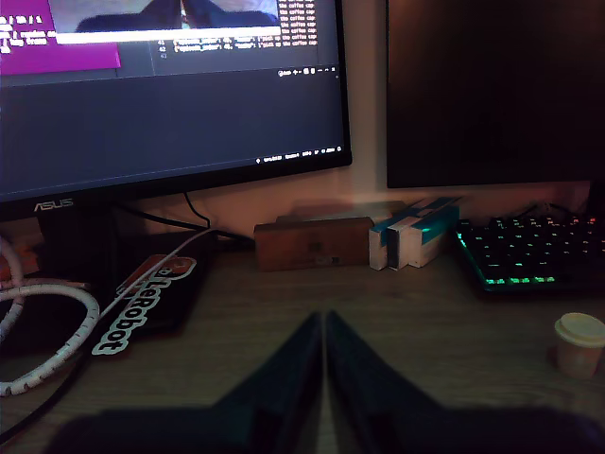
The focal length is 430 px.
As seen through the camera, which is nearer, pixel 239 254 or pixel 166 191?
pixel 166 191

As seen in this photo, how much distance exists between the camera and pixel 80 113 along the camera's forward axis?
0.398 metres

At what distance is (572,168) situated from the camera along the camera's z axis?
0.452m

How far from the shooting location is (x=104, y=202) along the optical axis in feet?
1.419

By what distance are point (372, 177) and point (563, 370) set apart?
0.320 meters

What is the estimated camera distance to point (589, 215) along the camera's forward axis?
55.6cm

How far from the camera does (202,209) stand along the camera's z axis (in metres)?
0.627

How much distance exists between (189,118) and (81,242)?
0.190 meters

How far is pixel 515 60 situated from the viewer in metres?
0.424

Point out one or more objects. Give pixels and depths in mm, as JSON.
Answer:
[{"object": "keyboard", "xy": [529, 254], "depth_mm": 470}]

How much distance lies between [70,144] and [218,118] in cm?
14.1

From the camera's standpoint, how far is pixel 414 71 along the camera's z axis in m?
0.443

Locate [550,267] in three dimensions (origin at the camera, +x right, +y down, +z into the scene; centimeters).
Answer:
(25.5, 3.8, 44.6)

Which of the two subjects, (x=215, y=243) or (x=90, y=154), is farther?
(x=215, y=243)

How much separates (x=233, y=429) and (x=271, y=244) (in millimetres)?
488

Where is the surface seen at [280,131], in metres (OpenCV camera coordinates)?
(-0.028, -0.111, 0.477)

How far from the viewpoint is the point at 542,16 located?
1.337 feet
